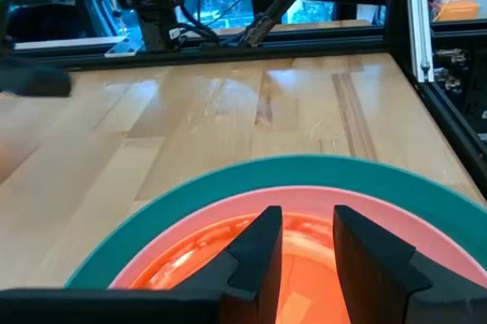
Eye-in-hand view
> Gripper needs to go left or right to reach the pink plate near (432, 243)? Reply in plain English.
Relative to the gripper, the pink plate near (432, 243) is on the right.
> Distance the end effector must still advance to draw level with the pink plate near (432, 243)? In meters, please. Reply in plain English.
Along the tool axis, the pink plate near (432, 243) sits beyond the tool tip by 0.067 m.
